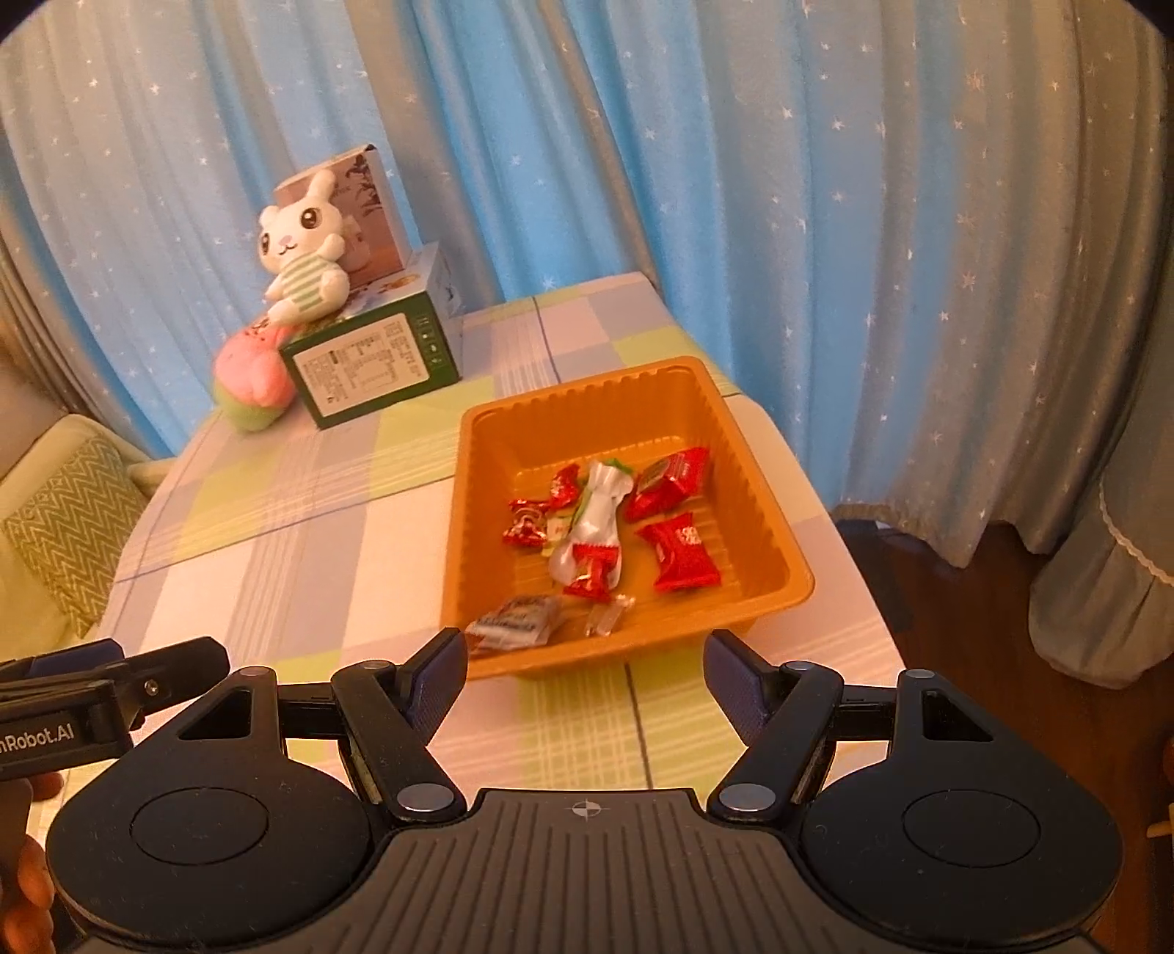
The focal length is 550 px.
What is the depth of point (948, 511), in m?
1.092
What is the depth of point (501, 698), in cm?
34.9
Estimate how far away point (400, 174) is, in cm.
70.9
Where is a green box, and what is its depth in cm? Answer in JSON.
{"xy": [389, 349], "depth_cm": 61.6}
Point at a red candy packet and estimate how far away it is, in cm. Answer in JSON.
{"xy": [593, 561], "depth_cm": 38.5}
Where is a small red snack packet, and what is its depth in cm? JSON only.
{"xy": [687, 564], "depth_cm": 37.6}
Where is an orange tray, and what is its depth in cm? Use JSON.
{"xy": [637, 415], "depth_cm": 49.1}
